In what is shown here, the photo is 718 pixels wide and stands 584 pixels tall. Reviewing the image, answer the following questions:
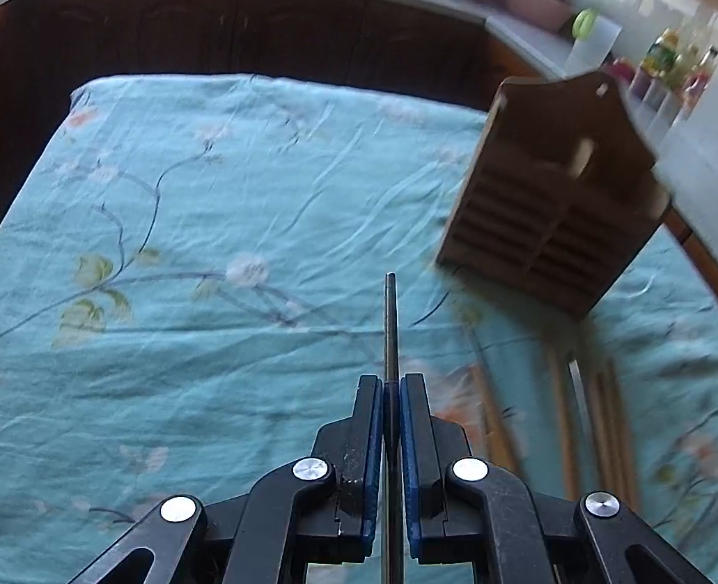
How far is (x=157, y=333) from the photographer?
0.803 feet

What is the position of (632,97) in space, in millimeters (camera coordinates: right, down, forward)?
(721, -516, 886)

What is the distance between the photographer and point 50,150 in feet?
1.089

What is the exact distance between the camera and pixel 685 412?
29.0cm

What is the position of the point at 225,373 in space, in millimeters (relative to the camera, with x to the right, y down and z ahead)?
(-78, 47, 240)

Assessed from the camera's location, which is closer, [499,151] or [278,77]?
[499,151]

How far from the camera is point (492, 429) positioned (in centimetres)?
25.2

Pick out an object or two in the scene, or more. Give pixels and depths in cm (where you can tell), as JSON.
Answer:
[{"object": "turquoise floral cloth", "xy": [184, 323], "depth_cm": 25.4}, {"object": "thin metal stick", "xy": [390, 316]}, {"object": "slotted wooden utensil holder", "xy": [547, 218], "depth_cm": 28.5}]

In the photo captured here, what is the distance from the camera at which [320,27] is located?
1045 millimetres

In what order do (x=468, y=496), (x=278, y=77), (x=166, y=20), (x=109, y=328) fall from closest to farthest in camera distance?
(x=468, y=496) < (x=109, y=328) < (x=166, y=20) < (x=278, y=77)

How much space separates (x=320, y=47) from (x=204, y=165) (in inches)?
36.93

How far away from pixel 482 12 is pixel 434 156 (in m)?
1.032

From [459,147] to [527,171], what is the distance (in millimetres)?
241

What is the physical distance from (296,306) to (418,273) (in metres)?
0.102

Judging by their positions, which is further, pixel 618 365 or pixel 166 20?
pixel 166 20

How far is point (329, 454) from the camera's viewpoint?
0.085 meters

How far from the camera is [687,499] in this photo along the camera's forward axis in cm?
23.2

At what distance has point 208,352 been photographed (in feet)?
0.807
